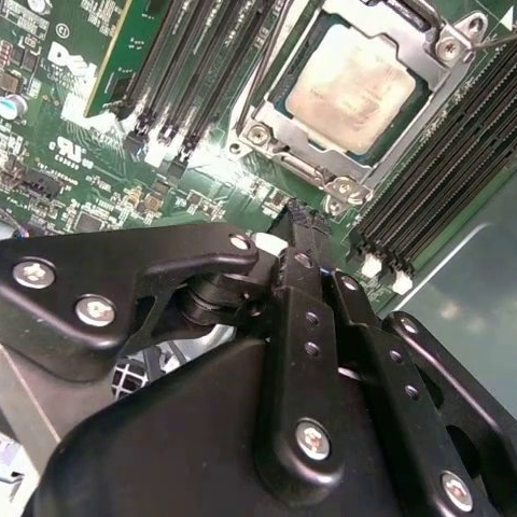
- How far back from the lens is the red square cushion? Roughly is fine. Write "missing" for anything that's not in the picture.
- missing
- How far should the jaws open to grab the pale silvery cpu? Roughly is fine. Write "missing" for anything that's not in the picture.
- Around 43 mm, I'd say.
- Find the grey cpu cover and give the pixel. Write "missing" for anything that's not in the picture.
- [278, 113]
